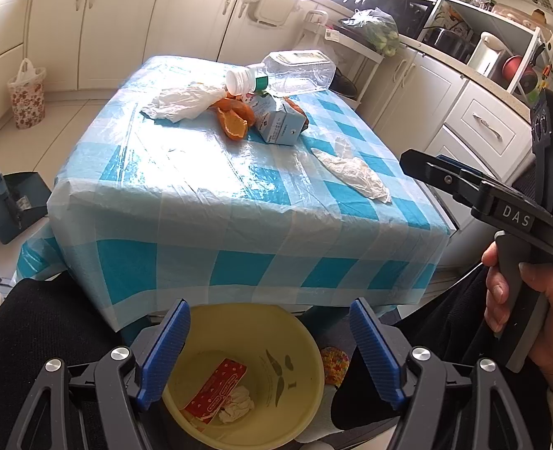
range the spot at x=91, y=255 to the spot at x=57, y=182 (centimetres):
6.8
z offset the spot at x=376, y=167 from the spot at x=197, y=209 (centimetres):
18.7
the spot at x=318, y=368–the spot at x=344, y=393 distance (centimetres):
10.2
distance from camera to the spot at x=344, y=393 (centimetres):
33.8
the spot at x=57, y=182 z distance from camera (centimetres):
14.8
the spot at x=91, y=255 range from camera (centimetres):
16.3
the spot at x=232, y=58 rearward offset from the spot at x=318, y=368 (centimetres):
71.8
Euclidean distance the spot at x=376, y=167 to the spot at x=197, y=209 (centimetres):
29.8
